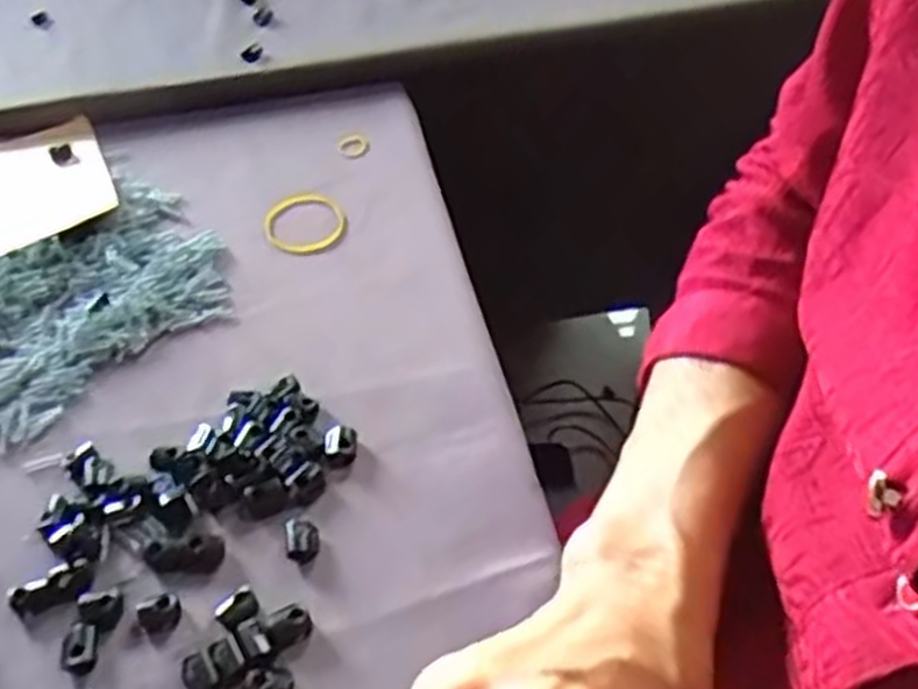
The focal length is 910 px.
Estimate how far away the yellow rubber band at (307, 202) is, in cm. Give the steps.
Edge pixels: (263, 223), (348, 223)
Actual size: about 4.8 cm
Apparent size = 348 - 263 = 85 px
Distance = focal length * actual size / apparent size = 910 * 4.8 / 85 = 51.4 cm
